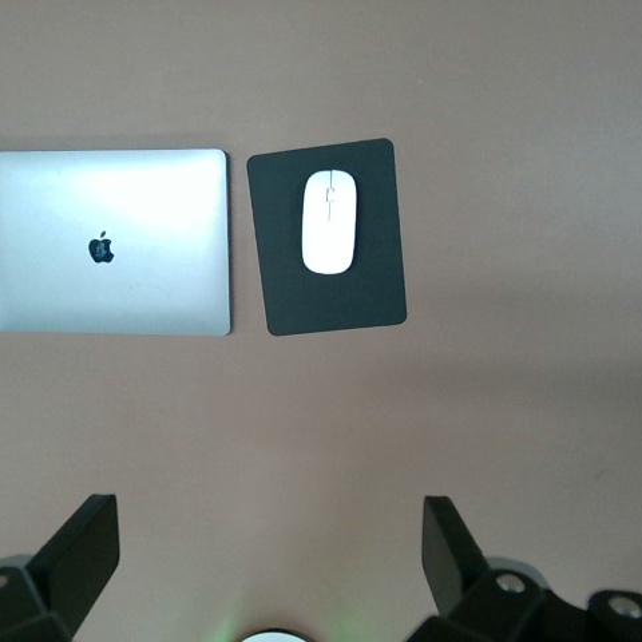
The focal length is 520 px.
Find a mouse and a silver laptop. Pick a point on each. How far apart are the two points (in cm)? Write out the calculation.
Mouse: pixel (329, 210), depth ≈ 57.3 cm
Silver laptop: pixel (100, 241), depth ≈ 60.1 cm
Offset in the image plane ≈ 26.6 cm
Depth offset = 60.1 - 57.3 = 2.8 cm
Total distance = sqrt(offset in the image plane^2 + depth offset^2) = sqrt(26.6^2 + 2.8^2) = 26.7 cm
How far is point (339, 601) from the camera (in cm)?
68.4
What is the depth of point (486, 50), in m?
0.543
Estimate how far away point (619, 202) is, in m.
0.565
